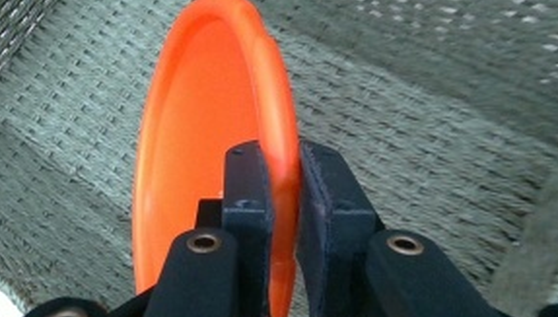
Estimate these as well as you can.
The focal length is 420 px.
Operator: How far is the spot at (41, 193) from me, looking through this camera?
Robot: It's about 29.0 centimetres away.
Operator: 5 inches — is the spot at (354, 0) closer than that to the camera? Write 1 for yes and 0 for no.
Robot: 0
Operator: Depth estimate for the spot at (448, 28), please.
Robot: About 25.5 centimetres from the camera.
